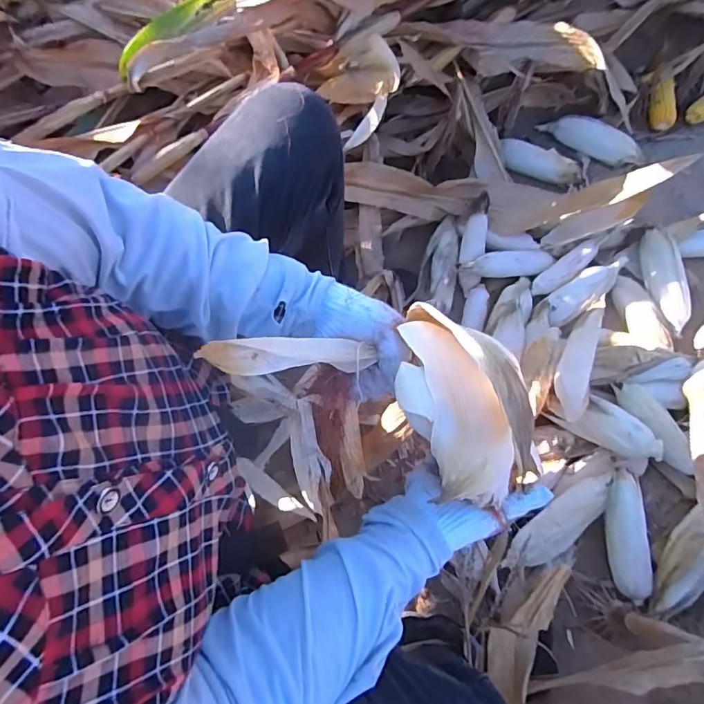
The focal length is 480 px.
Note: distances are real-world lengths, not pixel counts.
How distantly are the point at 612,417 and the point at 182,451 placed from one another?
729 millimetres

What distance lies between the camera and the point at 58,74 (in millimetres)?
827

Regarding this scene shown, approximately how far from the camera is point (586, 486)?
30.70 inches

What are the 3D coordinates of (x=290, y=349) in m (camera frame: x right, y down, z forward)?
(-0.047, -0.002, 0.371)

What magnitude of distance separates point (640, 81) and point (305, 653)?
1.287 metres

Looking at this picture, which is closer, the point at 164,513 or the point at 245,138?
the point at 164,513

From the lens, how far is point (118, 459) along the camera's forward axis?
0.872ft

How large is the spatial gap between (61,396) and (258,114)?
1.291ft

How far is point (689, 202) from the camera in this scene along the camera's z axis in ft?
3.457

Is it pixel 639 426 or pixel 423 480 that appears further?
pixel 639 426

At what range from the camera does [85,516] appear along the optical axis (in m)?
0.234

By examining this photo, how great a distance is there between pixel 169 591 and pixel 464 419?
0.240 metres

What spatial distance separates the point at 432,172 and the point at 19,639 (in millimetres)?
1036

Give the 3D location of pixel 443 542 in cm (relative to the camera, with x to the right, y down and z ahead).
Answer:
(8.3, 17.2, 43.6)

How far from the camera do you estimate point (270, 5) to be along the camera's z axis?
0.694m

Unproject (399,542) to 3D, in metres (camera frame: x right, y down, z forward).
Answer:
(0.041, 0.165, 0.418)

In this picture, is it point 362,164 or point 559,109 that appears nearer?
point 362,164

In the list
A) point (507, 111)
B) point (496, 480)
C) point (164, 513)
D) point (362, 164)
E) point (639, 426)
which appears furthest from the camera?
point (507, 111)

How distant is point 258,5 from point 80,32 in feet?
1.092

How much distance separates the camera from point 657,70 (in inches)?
41.22

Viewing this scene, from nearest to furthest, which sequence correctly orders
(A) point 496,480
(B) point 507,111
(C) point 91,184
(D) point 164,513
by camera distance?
(D) point 164,513 → (C) point 91,184 → (A) point 496,480 → (B) point 507,111

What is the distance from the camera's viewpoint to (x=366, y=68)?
73.1 cm

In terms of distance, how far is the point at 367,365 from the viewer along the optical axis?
0.428 metres
